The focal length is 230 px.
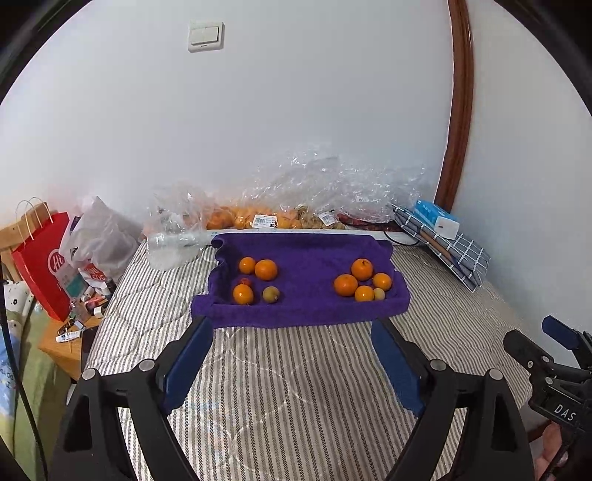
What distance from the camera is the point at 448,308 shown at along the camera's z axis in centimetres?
37.4

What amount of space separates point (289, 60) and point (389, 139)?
36.7cm

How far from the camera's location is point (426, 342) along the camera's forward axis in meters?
0.314

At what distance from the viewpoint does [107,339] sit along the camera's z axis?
10.38 inches

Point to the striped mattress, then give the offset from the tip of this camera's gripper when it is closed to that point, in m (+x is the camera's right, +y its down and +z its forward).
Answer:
[296, 389], offset (0.005, 0.133, 0.123)

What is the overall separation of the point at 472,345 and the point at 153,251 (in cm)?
60.5

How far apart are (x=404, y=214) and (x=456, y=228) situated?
0.178 metres

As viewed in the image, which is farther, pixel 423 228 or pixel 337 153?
pixel 337 153

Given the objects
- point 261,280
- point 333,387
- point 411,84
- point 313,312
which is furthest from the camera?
point 411,84

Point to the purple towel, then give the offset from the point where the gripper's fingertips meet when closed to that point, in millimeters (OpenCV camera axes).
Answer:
(307,296), offset (26, 34, 255)

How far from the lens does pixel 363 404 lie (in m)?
0.234

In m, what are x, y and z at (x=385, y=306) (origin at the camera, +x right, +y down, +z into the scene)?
(0.152, 0.083, 0.344)

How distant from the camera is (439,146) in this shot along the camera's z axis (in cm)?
60.1

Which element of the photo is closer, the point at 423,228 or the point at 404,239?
the point at 423,228

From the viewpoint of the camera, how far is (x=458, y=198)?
638 mm

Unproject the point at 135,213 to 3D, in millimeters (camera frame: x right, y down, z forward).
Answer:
(-478, -130, 565)

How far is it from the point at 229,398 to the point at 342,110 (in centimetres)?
67.1

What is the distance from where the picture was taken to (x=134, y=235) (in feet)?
1.971

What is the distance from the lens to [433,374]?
6.5 cm
